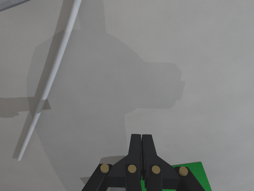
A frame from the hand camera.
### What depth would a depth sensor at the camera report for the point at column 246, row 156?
around 8 inches

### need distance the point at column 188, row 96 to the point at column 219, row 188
around 7 inches

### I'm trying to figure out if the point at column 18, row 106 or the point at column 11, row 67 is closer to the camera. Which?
the point at column 11, row 67

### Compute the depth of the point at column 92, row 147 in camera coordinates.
around 8 inches

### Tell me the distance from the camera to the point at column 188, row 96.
around 6 inches

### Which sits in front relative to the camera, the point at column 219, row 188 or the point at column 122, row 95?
the point at column 122, row 95

